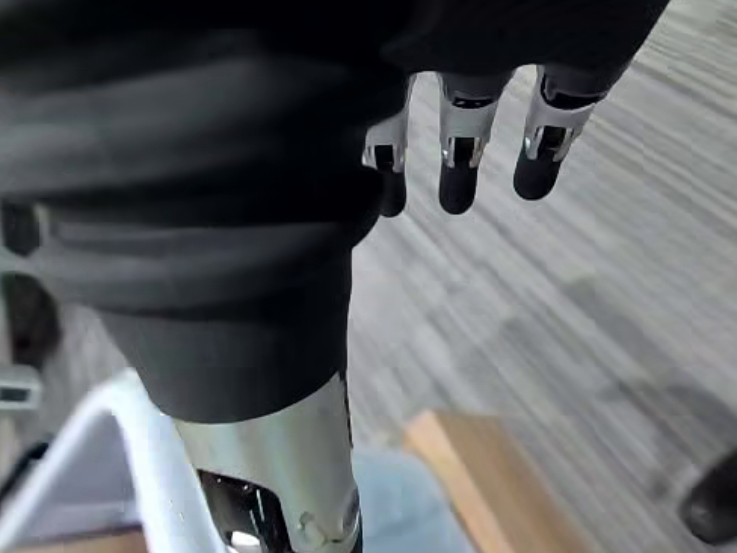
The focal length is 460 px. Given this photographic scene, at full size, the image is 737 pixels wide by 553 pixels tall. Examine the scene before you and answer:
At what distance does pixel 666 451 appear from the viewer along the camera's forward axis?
1.588ft

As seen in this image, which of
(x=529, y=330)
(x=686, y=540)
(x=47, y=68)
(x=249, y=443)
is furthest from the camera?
(x=529, y=330)

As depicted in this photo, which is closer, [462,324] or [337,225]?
[337,225]

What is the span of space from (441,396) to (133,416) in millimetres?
468

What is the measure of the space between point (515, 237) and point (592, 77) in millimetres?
564

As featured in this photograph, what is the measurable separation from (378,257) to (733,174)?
49.0 centimetres

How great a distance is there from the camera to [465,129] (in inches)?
6.50

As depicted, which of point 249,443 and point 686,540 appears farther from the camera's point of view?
point 686,540

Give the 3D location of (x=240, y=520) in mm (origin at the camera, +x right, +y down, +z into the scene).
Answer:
(-22, 41, 76)

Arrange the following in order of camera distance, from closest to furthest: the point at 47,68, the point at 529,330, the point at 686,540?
the point at 47,68 < the point at 686,540 < the point at 529,330

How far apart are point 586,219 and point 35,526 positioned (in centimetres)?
64.3

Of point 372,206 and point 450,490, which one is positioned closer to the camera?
point 372,206

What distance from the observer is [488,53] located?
8.1 centimetres

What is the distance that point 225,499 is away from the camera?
0.073m

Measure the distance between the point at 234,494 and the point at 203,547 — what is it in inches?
7.06

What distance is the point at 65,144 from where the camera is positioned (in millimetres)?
49

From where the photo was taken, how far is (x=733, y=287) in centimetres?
49.7

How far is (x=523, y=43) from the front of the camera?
8.0cm

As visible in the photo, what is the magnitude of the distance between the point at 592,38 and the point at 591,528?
58.0cm

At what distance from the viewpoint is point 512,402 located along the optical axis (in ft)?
1.940

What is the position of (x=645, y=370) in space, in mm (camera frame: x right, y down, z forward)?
(327, 111, 519)

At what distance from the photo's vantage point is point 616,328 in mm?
550

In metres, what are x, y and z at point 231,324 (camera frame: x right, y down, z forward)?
(-0.017, 0.006, 0.058)
